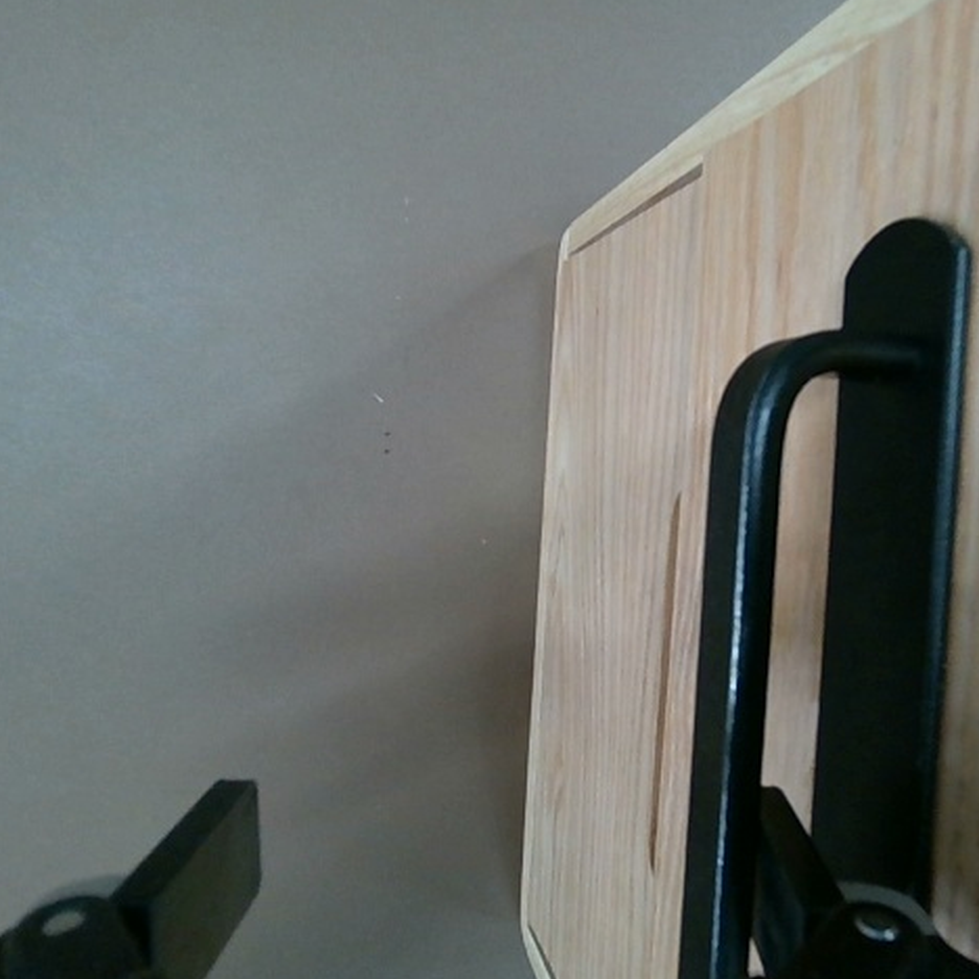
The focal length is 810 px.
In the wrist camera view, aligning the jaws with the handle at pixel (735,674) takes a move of 4.2 centimeters right and 2.9 centimeters up.
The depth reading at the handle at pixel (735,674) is 12.9 centimeters.
